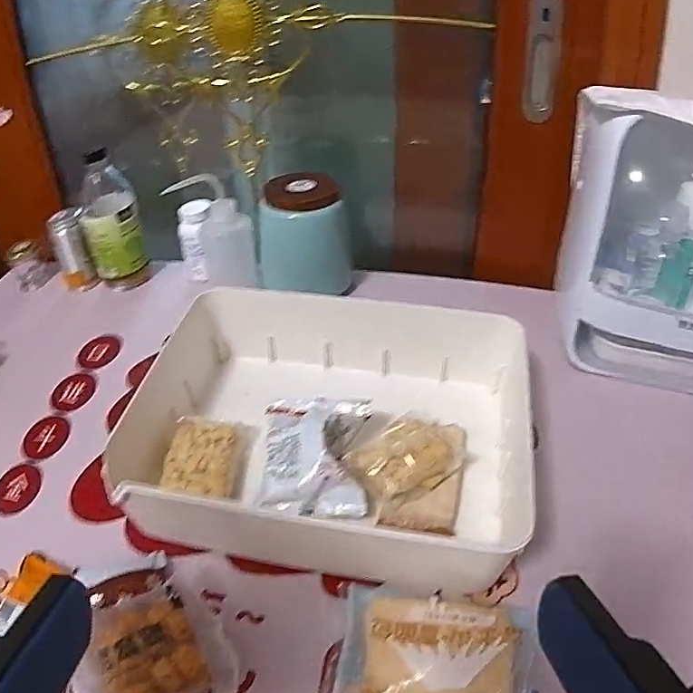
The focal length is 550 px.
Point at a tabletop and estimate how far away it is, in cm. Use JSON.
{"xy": [676, 486], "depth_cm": 44.3}
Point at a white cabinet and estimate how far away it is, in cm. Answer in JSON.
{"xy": [689, 250], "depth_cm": 42.8}
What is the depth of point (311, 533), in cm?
36.2
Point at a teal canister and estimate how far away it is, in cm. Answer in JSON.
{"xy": [304, 232], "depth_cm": 58.0}
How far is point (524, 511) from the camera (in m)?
0.35
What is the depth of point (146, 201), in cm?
72.5
